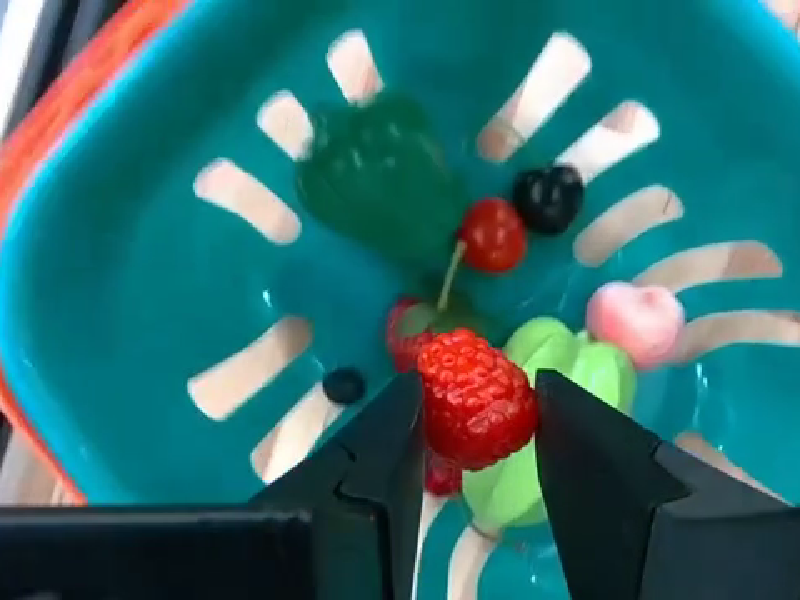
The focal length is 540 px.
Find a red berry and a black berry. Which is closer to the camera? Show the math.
Red berry: at (480, 407), depth ≈ 9.8 cm
Black berry: at (547, 189), depth ≈ 18.3 cm
Depths: 9.8 < 18.3
Closer: red berry
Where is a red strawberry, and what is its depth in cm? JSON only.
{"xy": [404, 344], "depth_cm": 17.4}
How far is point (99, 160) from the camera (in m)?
0.117
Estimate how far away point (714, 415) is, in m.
0.202
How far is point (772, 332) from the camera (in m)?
0.175
